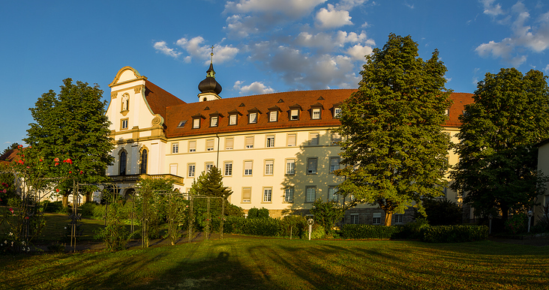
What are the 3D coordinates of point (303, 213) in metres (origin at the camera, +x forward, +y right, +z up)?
(41.50, 3.05, -7.28)

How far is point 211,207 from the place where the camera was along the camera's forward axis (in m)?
31.6

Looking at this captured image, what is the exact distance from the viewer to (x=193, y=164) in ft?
157

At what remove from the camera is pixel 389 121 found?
2592 centimetres

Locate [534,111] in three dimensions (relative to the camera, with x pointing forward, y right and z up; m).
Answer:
(27.52, 18.18, 2.36)

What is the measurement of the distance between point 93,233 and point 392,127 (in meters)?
20.0

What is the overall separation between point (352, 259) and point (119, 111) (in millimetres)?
45735

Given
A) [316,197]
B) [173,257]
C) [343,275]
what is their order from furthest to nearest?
[316,197] > [173,257] > [343,275]

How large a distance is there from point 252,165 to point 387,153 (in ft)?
72.7

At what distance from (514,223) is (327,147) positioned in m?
20.9

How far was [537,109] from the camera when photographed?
27547mm

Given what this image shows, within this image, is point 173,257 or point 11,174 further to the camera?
point 11,174

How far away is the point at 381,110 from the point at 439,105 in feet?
13.6

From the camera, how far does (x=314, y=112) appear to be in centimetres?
4400

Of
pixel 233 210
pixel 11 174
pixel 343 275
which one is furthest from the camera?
pixel 233 210

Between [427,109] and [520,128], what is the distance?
24.6ft

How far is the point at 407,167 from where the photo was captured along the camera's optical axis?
25.0m

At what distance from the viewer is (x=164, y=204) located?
67.9 ft

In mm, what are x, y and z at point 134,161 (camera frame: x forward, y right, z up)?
(50062, -17800, -2100)

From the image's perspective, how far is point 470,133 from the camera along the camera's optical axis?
2845 centimetres

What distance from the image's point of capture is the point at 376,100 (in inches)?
1018

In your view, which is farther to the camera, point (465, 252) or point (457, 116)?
point (457, 116)

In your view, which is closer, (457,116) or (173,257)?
(173,257)
